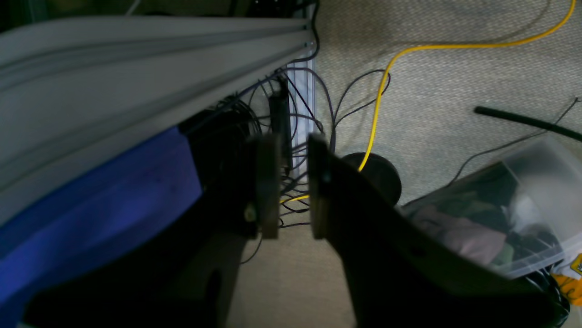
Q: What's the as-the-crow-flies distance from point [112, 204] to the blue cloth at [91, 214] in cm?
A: Straight line: 1.0 cm.
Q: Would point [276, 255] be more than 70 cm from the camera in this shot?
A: yep
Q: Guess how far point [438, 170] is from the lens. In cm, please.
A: Close to 67.2 cm.
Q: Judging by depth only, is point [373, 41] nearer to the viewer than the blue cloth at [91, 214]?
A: nope
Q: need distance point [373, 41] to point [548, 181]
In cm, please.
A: Just about 46.8 cm.
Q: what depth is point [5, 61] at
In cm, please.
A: Close to 9.0 cm.
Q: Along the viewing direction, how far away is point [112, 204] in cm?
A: That's 11.6 cm.
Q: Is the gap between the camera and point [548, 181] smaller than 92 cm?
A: yep
